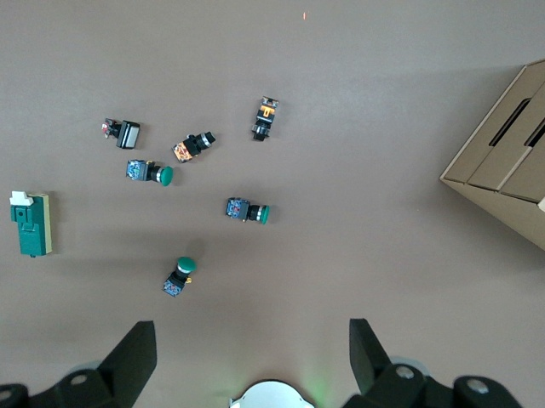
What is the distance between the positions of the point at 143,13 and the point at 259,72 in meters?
0.231

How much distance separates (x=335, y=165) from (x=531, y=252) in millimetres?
427

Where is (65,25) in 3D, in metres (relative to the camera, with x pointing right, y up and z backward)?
(-0.379, 0.326, -0.591)

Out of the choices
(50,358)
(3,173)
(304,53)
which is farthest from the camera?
(50,358)

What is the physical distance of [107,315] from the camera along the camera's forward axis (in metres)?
0.707

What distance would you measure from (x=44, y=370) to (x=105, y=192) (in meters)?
0.449

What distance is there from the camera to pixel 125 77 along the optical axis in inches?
23.83

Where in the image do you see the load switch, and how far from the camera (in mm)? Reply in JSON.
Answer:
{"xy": [31, 223], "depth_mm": 628}

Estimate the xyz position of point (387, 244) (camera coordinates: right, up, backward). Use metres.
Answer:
(0.224, -0.077, -0.651)

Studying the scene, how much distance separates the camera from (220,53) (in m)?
0.591

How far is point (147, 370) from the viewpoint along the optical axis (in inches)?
5.56

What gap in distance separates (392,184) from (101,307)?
2.153 feet

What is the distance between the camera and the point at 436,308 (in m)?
0.675

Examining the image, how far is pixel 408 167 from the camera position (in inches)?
24.39

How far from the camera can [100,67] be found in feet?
1.980

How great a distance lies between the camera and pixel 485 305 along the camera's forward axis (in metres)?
0.670

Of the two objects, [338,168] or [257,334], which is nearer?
[338,168]

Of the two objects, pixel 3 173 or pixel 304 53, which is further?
pixel 3 173
